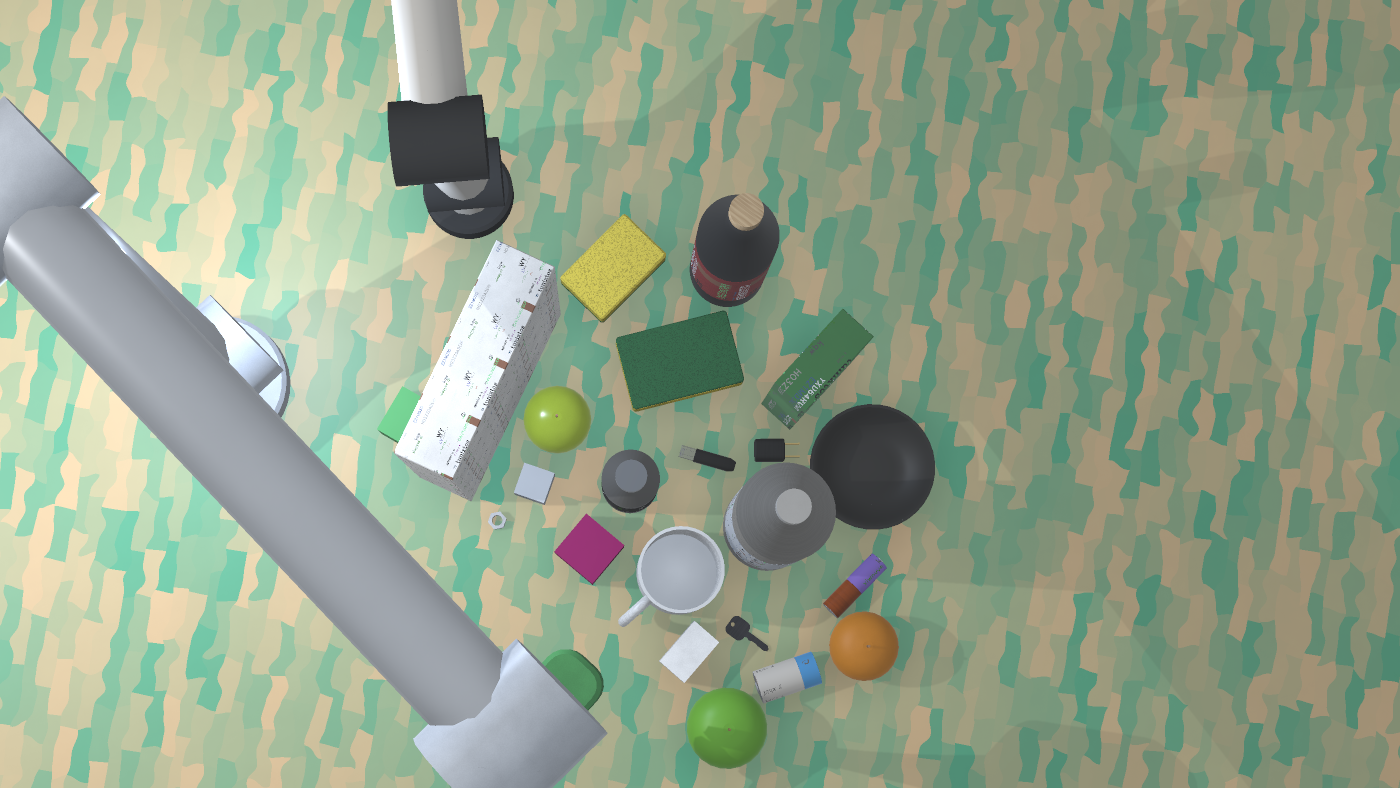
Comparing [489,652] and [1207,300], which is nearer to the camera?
[489,652]

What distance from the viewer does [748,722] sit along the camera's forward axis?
81.74 inches

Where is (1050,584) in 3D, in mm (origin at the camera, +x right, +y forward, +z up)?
(349, 2172, -190)

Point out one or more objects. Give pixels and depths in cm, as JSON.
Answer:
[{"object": "bottle", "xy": [630, 481], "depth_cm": 204.4}, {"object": "plug", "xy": [771, 450], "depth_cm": 215.4}]

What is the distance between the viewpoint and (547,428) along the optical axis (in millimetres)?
2109

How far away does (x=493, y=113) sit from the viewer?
2.203 m

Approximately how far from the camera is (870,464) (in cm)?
217.4

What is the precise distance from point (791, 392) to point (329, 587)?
54.6 cm

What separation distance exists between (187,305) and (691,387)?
1.656 ft

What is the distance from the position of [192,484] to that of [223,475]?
0.555m

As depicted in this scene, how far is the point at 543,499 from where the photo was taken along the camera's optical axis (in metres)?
2.129

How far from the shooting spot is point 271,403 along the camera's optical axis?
212.4cm

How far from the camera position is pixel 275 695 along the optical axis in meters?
2.126

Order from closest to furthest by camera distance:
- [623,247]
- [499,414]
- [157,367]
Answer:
[157,367], [499,414], [623,247]

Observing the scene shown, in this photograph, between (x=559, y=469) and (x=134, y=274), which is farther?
(x=559, y=469)

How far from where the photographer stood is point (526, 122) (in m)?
2.203

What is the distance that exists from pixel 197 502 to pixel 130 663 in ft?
0.552

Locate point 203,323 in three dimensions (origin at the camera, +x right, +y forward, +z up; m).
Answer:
(-0.444, 1.951, 0.063)
